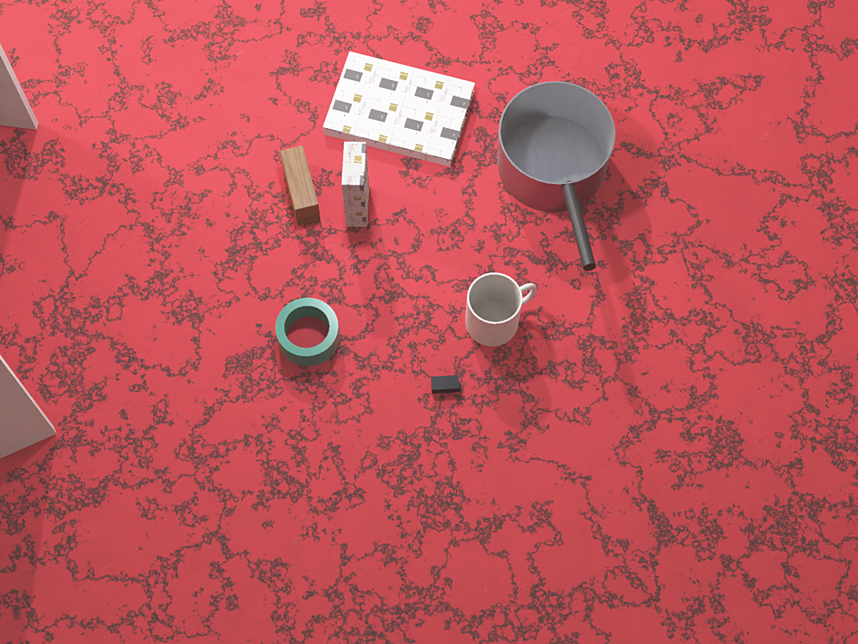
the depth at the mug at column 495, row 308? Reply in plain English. 2.56m or so.
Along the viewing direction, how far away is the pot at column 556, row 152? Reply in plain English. The depth is 2.67m.
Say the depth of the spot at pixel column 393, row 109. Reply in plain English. Roughly 2.67m from the viewpoint.
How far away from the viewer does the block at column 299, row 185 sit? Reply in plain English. I'd estimate 2.58m.
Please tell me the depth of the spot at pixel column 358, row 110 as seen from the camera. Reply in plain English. About 2.67m.
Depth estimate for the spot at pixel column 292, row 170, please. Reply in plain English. Around 2.59m.
